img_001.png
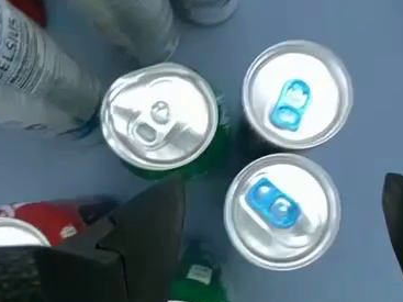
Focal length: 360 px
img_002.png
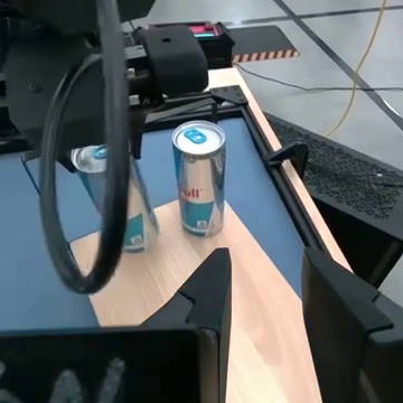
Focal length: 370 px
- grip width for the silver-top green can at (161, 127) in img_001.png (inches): 2
